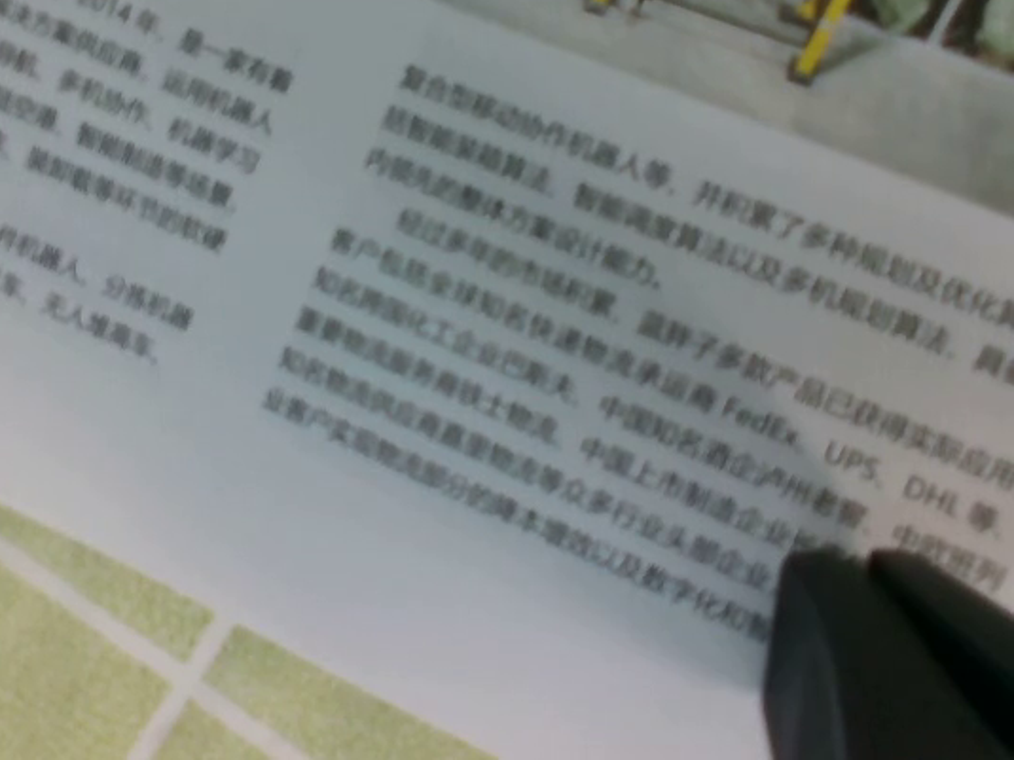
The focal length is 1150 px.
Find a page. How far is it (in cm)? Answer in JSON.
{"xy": [465, 357], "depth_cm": 13.5}
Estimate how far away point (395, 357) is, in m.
0.14
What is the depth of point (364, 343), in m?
0.14
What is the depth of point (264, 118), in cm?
14.0
